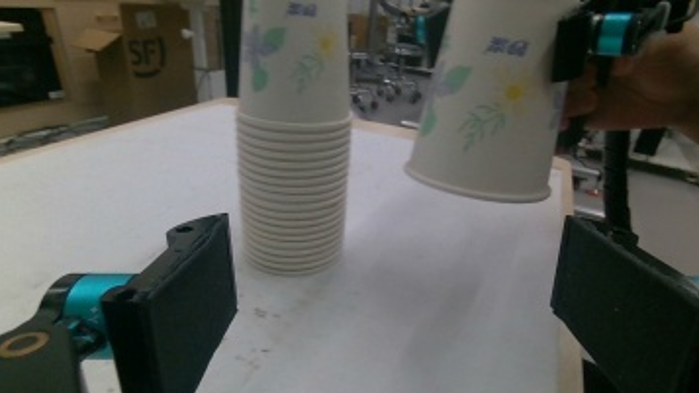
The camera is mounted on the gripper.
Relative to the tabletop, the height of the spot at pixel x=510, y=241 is 0 cm.
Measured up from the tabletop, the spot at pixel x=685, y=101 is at 12 cm.
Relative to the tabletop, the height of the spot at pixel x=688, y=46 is 15 cm.
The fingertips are 10 cm off the tabletop.
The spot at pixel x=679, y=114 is 12 cm above the tabletop.
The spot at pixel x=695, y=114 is 12 cm above the tabletop.
